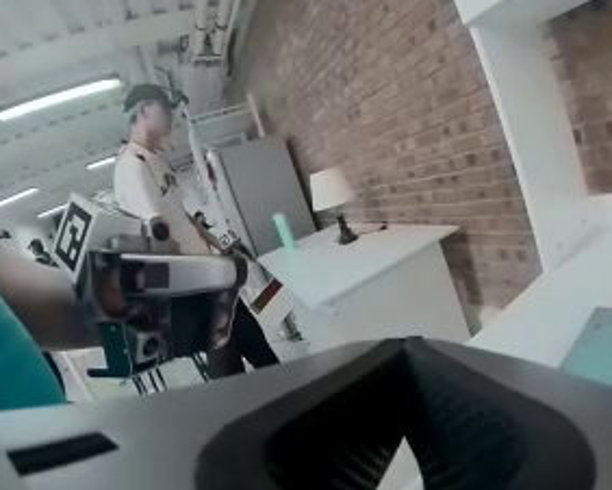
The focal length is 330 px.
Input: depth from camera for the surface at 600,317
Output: 12.2 inches.
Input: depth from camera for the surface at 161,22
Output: 101.4 inches.
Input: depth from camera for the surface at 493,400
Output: 2.5 inches.
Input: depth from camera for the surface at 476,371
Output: 3.1 inches.
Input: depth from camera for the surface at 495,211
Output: 37.0 inches.
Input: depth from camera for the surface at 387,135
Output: 52.1 inches.
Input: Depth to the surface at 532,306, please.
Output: 18.2 inches.
